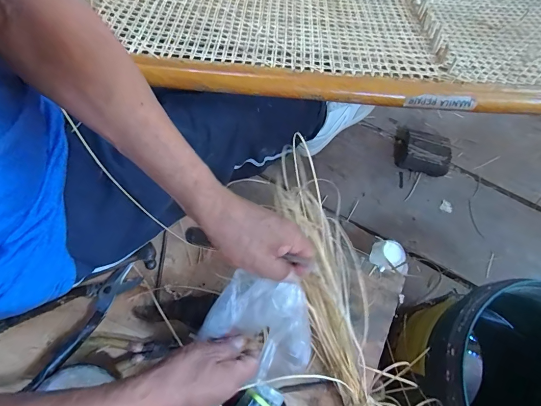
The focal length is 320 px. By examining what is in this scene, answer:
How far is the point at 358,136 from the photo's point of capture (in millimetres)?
868

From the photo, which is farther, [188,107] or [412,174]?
[412,174]

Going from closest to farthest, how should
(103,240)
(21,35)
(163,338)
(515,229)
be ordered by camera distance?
(21,35) → (103,240) → (163,338) → (515,229)

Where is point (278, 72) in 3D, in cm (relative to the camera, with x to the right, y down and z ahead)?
(1.1, -16.6, 40.7)

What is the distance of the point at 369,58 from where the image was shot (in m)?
0.44

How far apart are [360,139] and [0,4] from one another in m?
0.77

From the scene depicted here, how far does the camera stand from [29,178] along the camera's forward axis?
30.3cm

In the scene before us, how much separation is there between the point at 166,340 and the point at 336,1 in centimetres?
58.8

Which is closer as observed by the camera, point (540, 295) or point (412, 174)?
point (540, 295)

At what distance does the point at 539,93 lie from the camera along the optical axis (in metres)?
0.41

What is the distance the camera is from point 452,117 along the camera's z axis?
852mm

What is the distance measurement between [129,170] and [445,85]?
0.40 meters

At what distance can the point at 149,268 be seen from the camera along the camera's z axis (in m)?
0.44

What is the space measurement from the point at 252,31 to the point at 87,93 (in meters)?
0.29

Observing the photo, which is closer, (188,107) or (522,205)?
(188,107)

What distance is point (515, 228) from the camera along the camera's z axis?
78.7 centimetres

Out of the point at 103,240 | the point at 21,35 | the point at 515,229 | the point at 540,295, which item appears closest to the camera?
the point at 21,35

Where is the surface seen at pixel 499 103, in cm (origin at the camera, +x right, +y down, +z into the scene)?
(29.1, -12.6, 40.4)

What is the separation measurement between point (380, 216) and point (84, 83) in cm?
70.8

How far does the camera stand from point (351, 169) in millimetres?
825

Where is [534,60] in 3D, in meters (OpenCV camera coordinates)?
(0.376, -0.203, 0.455)

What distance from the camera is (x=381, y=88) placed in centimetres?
40.3

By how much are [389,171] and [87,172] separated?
692 millimetres
